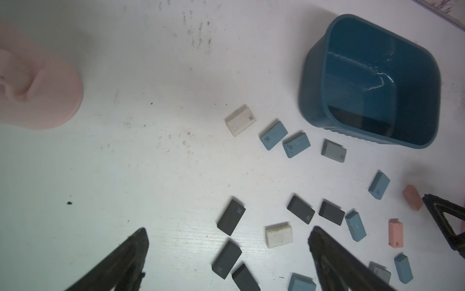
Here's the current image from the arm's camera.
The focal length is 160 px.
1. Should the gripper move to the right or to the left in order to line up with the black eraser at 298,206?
right
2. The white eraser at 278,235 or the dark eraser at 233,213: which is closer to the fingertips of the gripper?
dark eraser
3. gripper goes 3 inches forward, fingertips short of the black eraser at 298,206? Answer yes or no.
Yes
